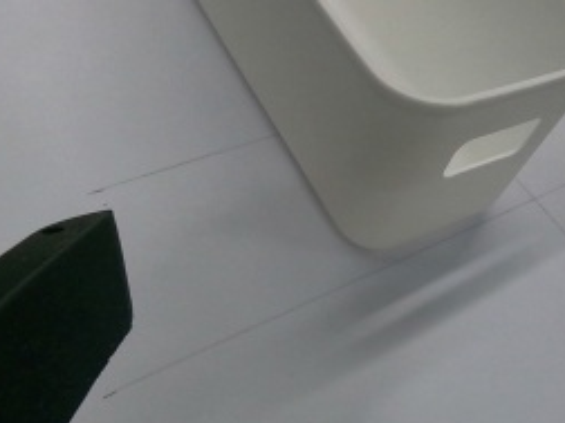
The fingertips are ten centimetres off the table.
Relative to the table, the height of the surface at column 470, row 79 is four centimetres.
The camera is nineteen centimetres above the table.
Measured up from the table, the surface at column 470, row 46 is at five centimetres.
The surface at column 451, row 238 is zero centimetres above the table.
